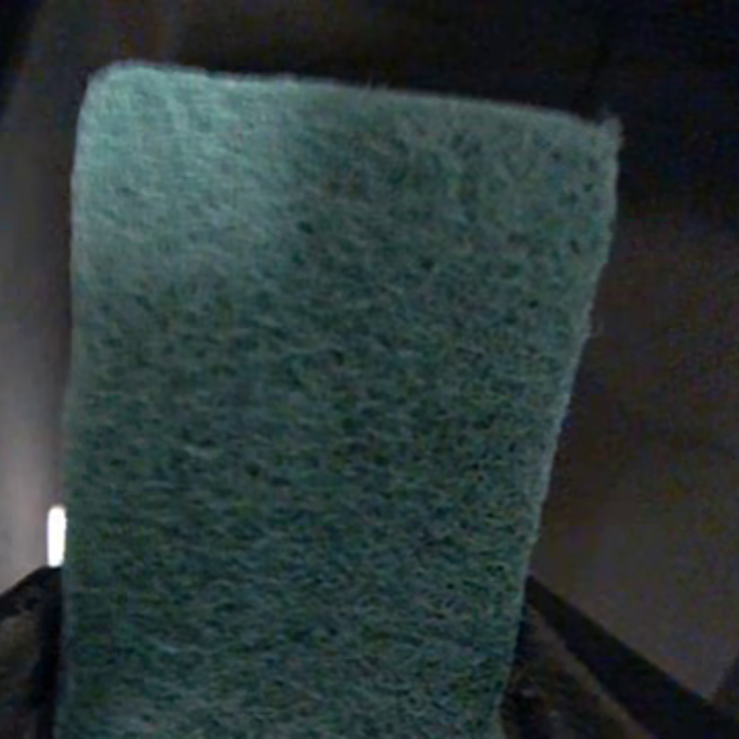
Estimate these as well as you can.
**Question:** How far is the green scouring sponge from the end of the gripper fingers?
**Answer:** 2.1 inches

